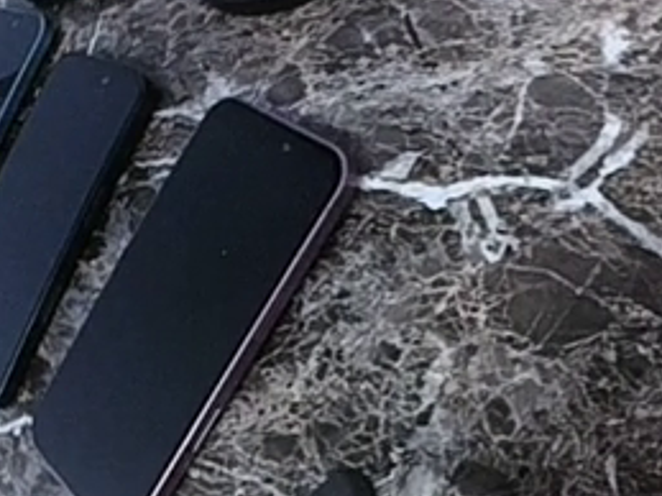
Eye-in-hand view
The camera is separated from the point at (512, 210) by 24.2 centimetres.
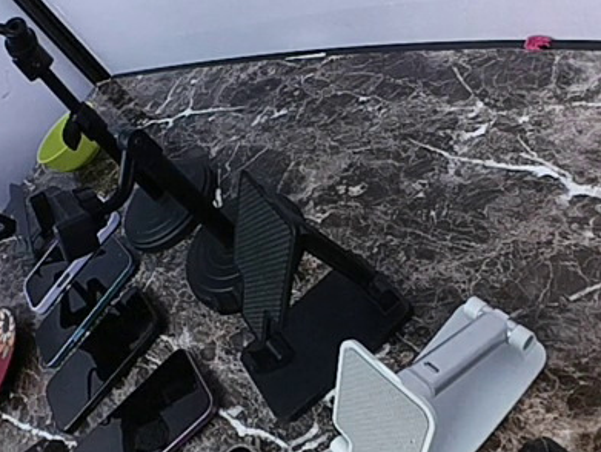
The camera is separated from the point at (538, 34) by 42.5 centimetres.
